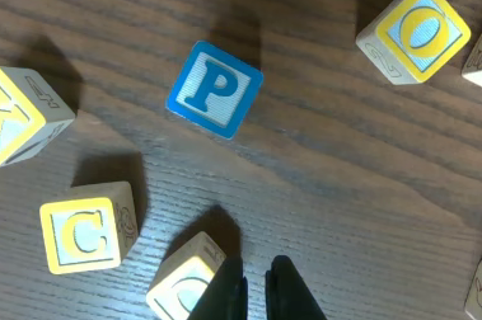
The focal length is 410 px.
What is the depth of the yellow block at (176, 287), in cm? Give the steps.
True size ≈ 4.0 cm
Opposite edges: (158, 316), (209, 236)
Size in pixels = √((209 − 158)² + (316 − 236)²) = 95 px
Distance = focal length × true size / size in pixels = 410 × 4.0 / 95 = 17.3 cm
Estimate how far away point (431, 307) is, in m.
0.206
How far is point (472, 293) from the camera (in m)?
0.203
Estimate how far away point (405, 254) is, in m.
0.203
